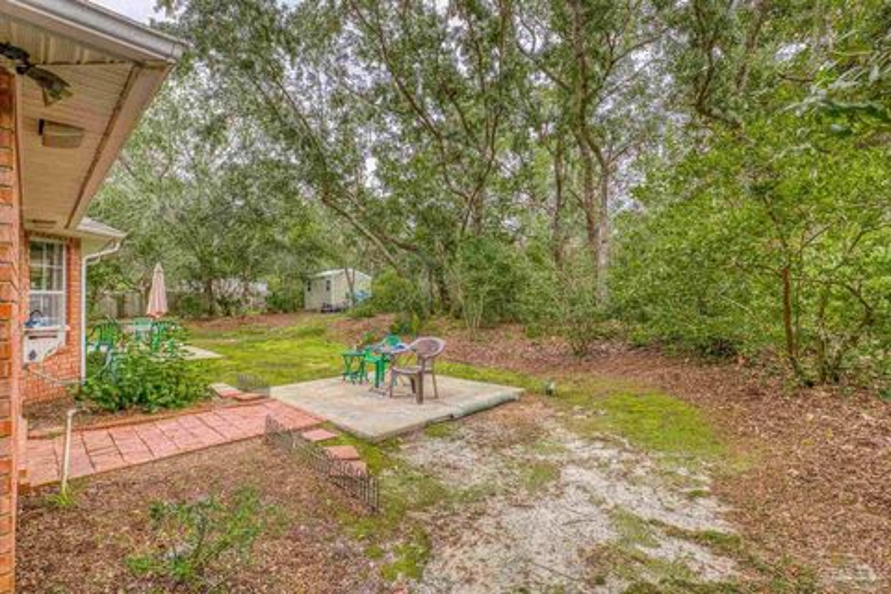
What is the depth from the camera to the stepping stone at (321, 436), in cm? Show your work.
Edge pixels: (302, 437), (334, 432)
Physical size across the line of sight ~ 31.5 cm
Apparent size = sqrt((334 - 302)**2 + (437 - 432)**2) = 32 px
Focal length ~ 440 px
Distance from the camera = focal length * physical size / apparent size = 440 * 31.5 / 32 = 433.1 cm
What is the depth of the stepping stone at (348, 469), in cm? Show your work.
Edge pixels: (332, 469), (367, 469)
Physical size across the line of sight ~ 26.3 cm
Apparent size = 367 - 332 = 35 px
Distance from the camera = focal length * physical size / apparent size = 440 * 26.3 / 35 = 330.6 cm
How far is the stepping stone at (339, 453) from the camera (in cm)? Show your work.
Edge pixels: (325, 452), (358, 452)
Physical size across the line of sight ~ 29.4 cm
Apparent size = 358 - 325 = 33 px
Distance from the camera = focal length * physical size / apparent size = 440 * 29.4 / 33 = 392.0 cm
